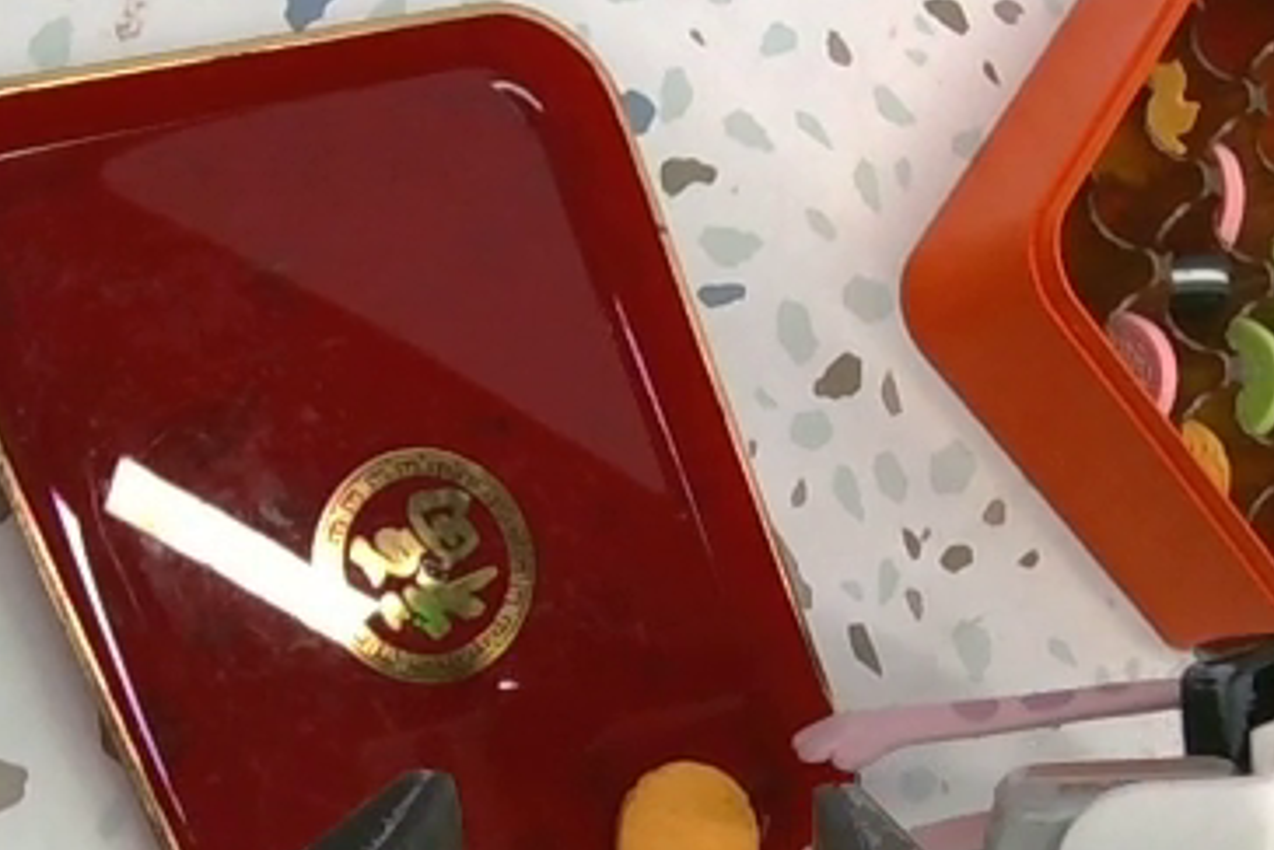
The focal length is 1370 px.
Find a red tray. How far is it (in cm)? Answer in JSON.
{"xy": [309, 316], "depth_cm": 31.1}
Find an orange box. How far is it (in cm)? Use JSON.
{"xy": [1265, 71], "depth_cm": 46.2}
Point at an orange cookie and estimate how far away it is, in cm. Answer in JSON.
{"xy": [691, 837], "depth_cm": 34.7}
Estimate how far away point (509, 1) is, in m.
0.348
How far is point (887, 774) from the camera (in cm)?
40.1
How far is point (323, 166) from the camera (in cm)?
31.5
